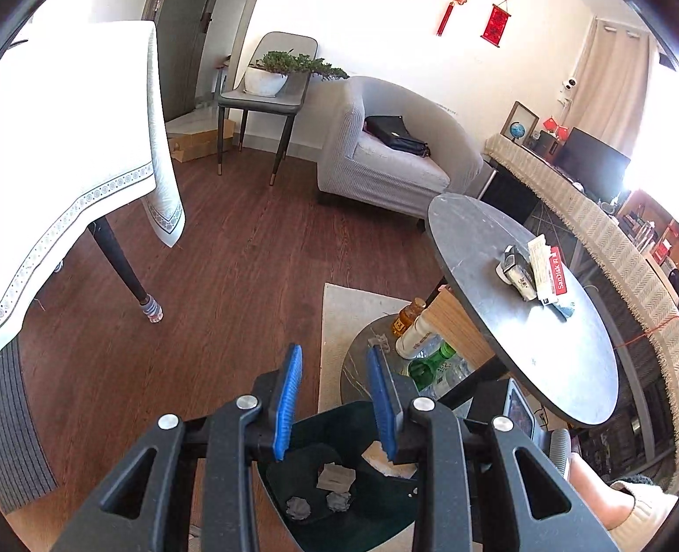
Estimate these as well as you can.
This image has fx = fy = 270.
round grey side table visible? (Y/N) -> Y.
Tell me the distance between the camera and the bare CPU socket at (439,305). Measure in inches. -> Not visible.
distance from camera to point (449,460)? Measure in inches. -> 2.0 inches.
